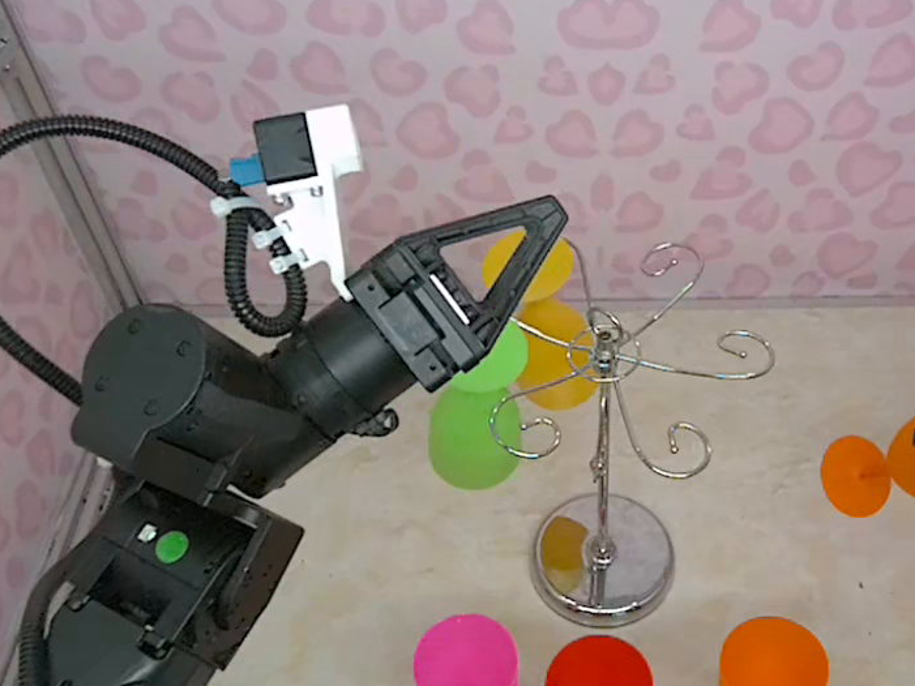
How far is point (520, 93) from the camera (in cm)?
104.0
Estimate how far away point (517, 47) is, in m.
1.00
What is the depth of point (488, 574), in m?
1.00
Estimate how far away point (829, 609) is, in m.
0.97
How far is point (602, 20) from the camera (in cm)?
98.2
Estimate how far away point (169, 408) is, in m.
0.39
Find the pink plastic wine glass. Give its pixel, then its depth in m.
(467, 671), 0.793 m
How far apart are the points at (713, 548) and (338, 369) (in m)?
0.63
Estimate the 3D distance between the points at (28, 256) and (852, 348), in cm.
94.3
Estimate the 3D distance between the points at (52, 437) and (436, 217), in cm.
50.0
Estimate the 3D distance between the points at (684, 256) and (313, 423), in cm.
80.4
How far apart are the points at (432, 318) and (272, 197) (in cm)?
10.0
